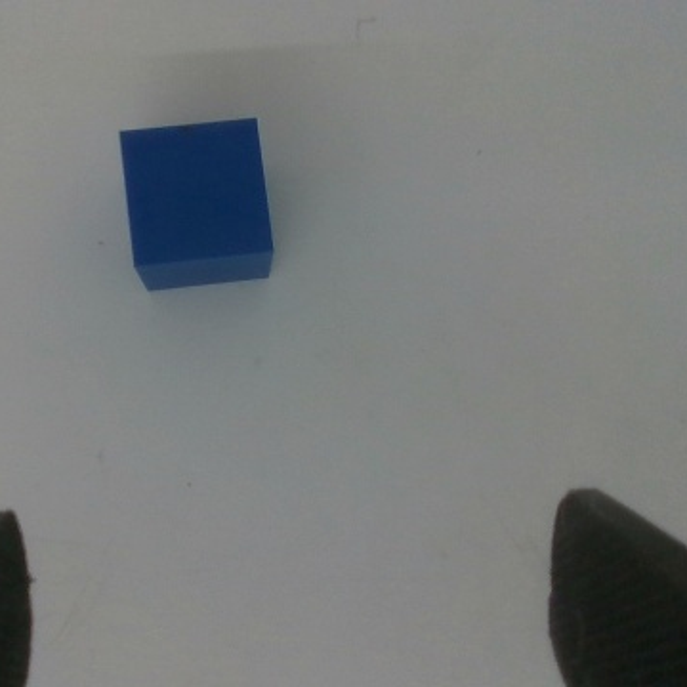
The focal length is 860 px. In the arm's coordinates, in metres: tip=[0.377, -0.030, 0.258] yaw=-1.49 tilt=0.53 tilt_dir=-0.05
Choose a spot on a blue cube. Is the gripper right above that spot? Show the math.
Blue cube: pixel (195, 172)
Where the gripper would land: (243, 513)
Gap right in the picture ≈ -0.015 m
Gap up in the picture ≈ 0.122 m
Picture right, in the arm's axes = (cos(yaw), sin(yaw)) = (cos(-1.49), sin(-1.49)) = (0.081, -0.997)
Picture up, in the arm's axes = (-sin(yaw), cos(yaw)) = (0.997, 0.081)
Move = gap right × picture right + gap up × picture up = -0.015 × (0.081, -0.997) + 0.122 × (0.997, 0.081) = (0.120, 0.025) m
Target = tip + move = (0.377, -0.030) + (0.120, 0.025) = (0.497, -0.005) m
Length of the move = √(0.120² + 0.025²) = 0.123 m
Lined up (within 0.02 m)? 0.123 ≥ 0.02, so no
